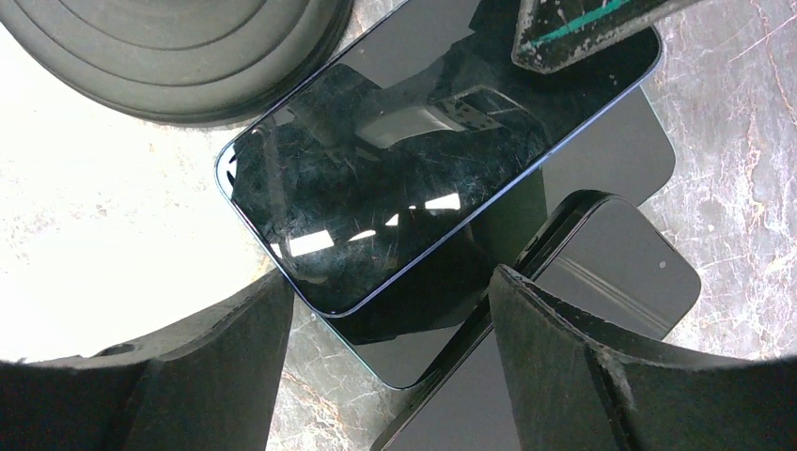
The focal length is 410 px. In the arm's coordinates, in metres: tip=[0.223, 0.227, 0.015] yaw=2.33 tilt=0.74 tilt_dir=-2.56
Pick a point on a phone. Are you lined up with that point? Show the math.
Phone: pixel (599, 246)
Spot straight below the gripper: (392, 272)
Offset right in the image ~ 0.080 m
Offset up in the image ~ 0.008 m
Image right, in the arm's axes = (cos(yaw), sin(yaw)) = (cos(2.33), sin(2.33)) = (-0.688, 0.725)
Image up, in the arm's axes = (-sin(yaw), cos(yaw)) = (-0.725, -0.688)
Move = offset right * image right + offset up * image up = 0.080 * (-0.688, 0.725) + 0.008 * (-0.725, -0.688) = (-0.061, 0.052) m
Target = tip + move = (0.223, 0.227) + (-0.061, 0.052) = (0.162, 0.279) m
Distance to move = sqrt((-0.061)**2 + 0.052**2) = 0.080 m
Lined up (within 0.02 m)? 0.080 >= 0.02, so no
